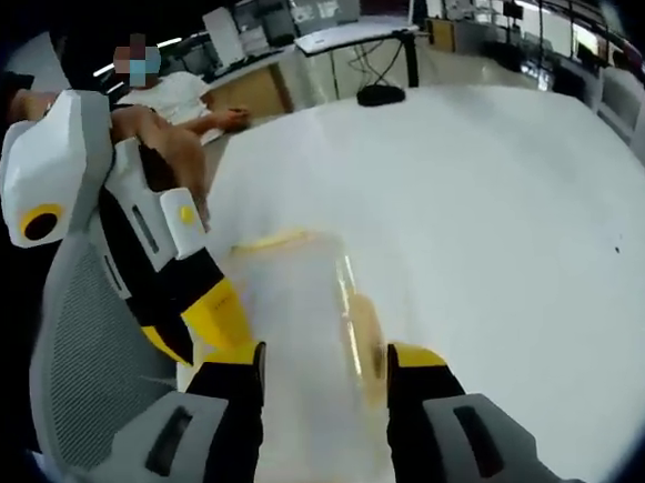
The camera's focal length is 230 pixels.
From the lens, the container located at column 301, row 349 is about 188 mm away.
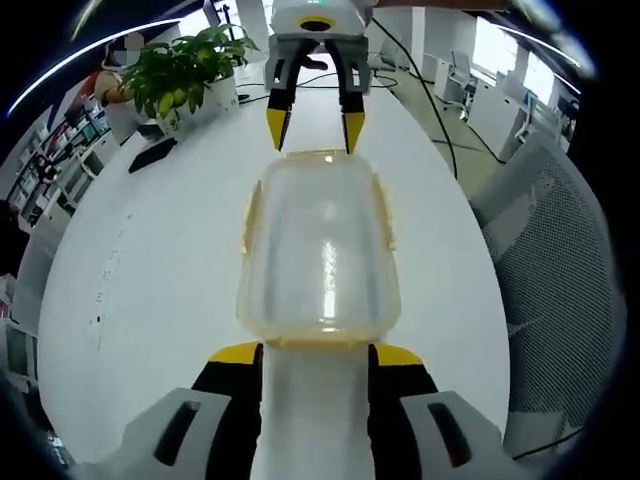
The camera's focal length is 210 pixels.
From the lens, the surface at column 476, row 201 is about 245 mm away.
